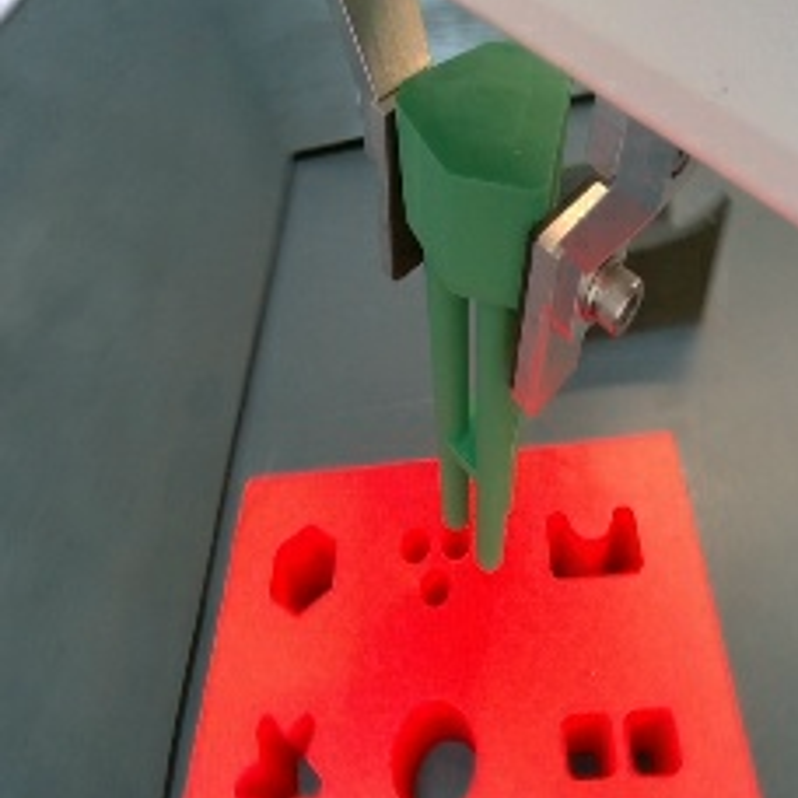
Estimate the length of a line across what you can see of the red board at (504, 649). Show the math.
Real span ≈ 22.8 cm
Opposite edges: (215, 649), (722, 649)
Apparent span = 722 - 215 = 507 px
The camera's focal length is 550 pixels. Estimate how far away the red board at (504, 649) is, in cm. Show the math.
Distance = focal length * real span / apparent span = 550 * 22.8 / 507 = 24.7 cm
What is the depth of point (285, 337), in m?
0.428
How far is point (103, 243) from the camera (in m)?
0.363
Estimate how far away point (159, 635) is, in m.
0.301
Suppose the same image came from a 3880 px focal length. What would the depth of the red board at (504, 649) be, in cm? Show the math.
Distance = focal length * real span / apparent span = 3880 * 22.8 / 507 = 174.5 cm
